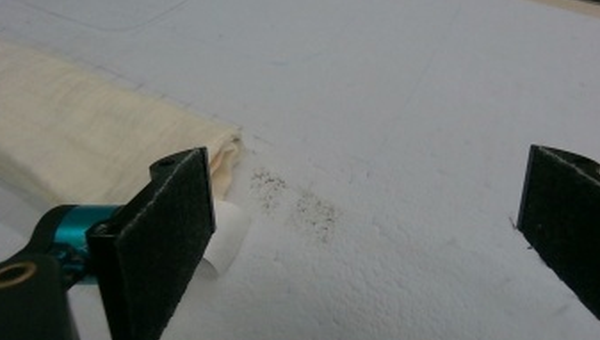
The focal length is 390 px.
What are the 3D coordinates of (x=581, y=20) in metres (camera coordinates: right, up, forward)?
(0.237, 0.126, 0.303)

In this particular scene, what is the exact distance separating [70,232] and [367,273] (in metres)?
0.119

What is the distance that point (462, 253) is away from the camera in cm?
16.9

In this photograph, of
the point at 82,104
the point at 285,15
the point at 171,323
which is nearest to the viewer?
the point at 171,323

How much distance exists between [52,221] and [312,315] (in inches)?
4.06

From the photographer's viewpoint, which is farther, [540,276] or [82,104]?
[82,104]

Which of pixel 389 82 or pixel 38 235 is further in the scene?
pixel 389 82

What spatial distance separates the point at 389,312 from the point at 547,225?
84mm

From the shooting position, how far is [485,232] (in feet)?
0.575

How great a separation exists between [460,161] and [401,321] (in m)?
0.095

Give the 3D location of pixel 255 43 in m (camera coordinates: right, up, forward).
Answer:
(-0.032, 0.092, 0.280)

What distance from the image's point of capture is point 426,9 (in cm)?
31.3

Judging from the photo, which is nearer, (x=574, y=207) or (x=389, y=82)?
(x=574, y=207)

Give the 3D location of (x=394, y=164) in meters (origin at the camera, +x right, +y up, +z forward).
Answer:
(0.050, 0.003, 0.203)

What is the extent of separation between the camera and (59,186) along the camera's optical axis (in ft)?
0.645

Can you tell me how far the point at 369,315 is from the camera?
15.3cm

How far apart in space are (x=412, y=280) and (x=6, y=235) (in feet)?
0.585

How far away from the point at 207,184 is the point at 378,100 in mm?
161

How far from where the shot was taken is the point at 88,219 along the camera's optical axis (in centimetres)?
7.8

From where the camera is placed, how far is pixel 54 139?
0.716 feet

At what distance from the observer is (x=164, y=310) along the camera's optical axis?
78 millimetres

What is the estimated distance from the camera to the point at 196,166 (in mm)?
96

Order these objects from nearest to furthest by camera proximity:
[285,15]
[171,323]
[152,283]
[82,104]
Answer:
[152,283] < [171,323] < [82,104] < [285,15]
